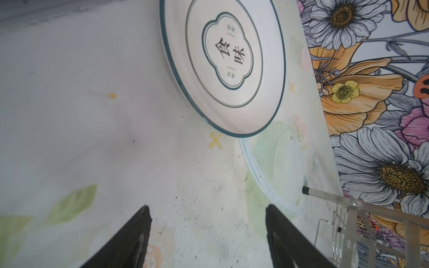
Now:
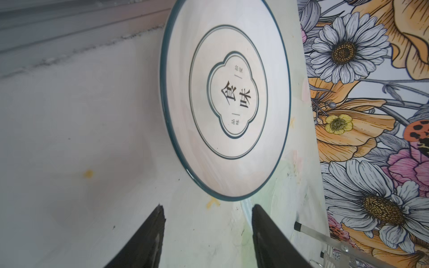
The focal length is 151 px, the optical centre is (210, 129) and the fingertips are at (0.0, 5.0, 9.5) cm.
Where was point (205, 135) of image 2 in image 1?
[203, 81]
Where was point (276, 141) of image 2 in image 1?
[273, 95]
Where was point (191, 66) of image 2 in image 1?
[187, 20]
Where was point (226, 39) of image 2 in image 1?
[218, 1]
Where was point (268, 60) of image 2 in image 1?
[260, 23]
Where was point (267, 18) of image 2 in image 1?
out of view
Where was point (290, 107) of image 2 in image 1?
[285, 67]
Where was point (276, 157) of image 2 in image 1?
[274, 108]
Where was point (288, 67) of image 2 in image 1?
[280, 29]
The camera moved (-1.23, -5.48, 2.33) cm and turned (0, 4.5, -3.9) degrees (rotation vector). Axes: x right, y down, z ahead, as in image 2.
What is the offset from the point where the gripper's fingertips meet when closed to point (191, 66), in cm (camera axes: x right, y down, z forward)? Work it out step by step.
Match in image 1: (187, 20)
Lens distortion: small
Without the rotation = (187, 20) rotated by (0, -4.5, 3.9) degrees = (182, 17)
Parallax in y = 17 - 66 = -49 px
Pixels from centre = 17 - 129 = -112 px
Depth = (focal length × move down - pixels from centre × move ahead) / parallax = (151 × (-5.48) - (-112) × 2.33) / (-49) = (-827.48 - (-260.96)) / (-49) = -566.52 / (-49) = 11.6 cm
Right of the camera ≈ -1.4 cm
Down from the camera ≈ -4.6 cm
From the fingertips = (right, down, depth) - fingertips = (-1.4, -4.6, 11.6) - (0.0, 5.0, 9.5) = (-1.4, -9.6, 2.1) cm
Would the fingertips close on that exact spot? no
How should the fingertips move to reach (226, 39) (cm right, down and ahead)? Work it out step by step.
Match in image 1: (218, 1)
Lens distortion: small, but non-square pixels can throw off triangulation
Depth by eye ≈ 15.3 cm
Right of the camera ≈ 1.7 cm
Down from the camera ≈ -8.6 cm
From the fingertips = (right, down, depth) - fingertips = (1.7, -8.6, 15.3) - (0.0, 5.0, 9.5) = (1.7, -13.6, 5.8) cm
Would the fingertips close on that exact spot? no
